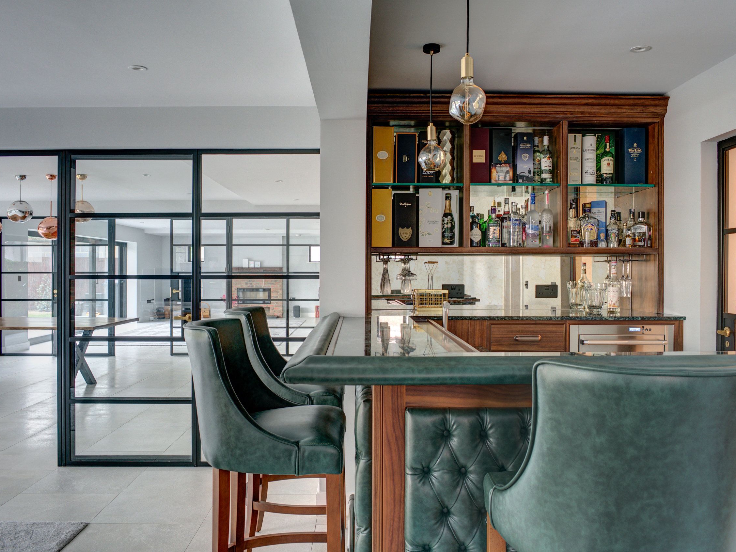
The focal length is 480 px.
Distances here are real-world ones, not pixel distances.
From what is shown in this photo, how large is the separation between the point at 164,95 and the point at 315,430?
266 cm

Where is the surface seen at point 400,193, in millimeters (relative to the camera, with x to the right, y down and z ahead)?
(226, -568, 3316)

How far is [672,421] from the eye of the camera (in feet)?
2.46

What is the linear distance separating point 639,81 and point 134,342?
3835 millimetres

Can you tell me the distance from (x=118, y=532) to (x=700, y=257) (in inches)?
142

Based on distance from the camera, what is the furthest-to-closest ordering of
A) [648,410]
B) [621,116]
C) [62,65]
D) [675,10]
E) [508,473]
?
1. [621,116]
2. [62,65]
3. [675,10]
4. [508,473]
5. [648,410]

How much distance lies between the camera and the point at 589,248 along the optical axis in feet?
10.9

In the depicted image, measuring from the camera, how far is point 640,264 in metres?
3.50

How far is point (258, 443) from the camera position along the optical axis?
55.4 inches

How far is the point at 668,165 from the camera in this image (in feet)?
10.6

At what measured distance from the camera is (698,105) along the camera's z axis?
2920mm

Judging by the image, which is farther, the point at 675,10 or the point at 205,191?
the point at 205,191

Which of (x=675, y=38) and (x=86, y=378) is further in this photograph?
(x=86, y=378)

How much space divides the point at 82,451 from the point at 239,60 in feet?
9.45

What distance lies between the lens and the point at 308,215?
3.61 metres

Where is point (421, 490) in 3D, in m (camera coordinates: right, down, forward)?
(0.14, 0.55, 1.23)

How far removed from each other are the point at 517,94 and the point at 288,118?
1.58 meters

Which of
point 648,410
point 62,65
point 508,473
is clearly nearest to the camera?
point 648,410

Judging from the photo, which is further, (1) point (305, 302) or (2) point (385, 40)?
(1) point (305, 302)

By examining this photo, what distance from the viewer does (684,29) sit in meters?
2.35

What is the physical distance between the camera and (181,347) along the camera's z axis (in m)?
3.41

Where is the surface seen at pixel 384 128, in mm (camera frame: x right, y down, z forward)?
(112, -1012, 3286)

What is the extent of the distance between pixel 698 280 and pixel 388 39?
7.60ft
